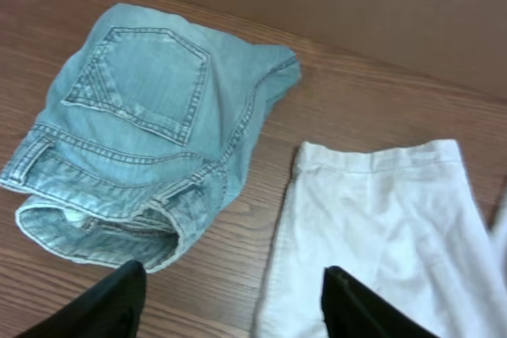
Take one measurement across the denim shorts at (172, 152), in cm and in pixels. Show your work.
Physical size: about 21.7 cm
Edge pixels: (53, 83), (239, 191)
Apparent size = sqrt((239 - 53)^2 + (191 - 83)^2) = 215 px
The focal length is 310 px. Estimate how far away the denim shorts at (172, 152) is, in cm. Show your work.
Distance from the camera = focal length * physical size / apparent size = 310 * 21.7 / 215 = 31.3 cm
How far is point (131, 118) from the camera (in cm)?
31.1
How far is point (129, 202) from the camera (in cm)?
26.5
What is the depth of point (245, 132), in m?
0.305
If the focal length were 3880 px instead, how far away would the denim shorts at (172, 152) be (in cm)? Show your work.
Distance from the camera = focal length * physical size / apparent size = 3880 * 21.7 / 215 = 391.6 cm
